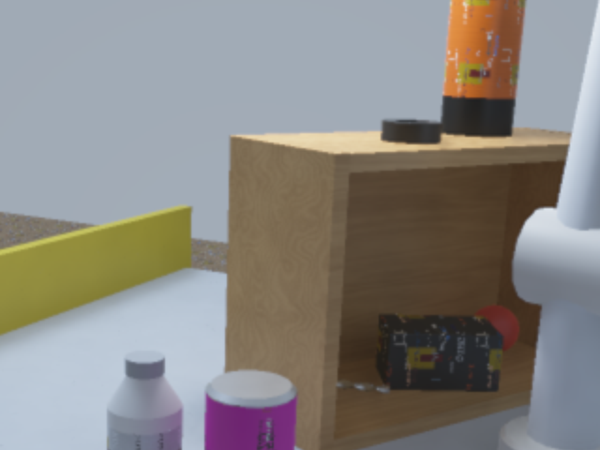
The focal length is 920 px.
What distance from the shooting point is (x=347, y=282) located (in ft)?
3.313

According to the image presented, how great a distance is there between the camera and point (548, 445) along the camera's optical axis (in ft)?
2.559

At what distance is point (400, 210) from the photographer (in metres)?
1.037

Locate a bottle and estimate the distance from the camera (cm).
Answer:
(143, 443), 66.5 cm

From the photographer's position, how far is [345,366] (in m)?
1.018

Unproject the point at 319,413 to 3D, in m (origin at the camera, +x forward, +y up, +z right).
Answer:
(0.803, -0.167, 0.018)

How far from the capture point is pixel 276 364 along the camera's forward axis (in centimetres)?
85.3

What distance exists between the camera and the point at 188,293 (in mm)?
1360

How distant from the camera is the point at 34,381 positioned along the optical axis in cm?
96.9

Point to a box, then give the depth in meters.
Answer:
(439, 353), 0.947 meters

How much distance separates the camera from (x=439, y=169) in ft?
3.485

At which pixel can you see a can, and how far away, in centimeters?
[252,441], 62.4 centimeters

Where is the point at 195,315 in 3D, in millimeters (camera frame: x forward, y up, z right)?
(1245, -124, -142)
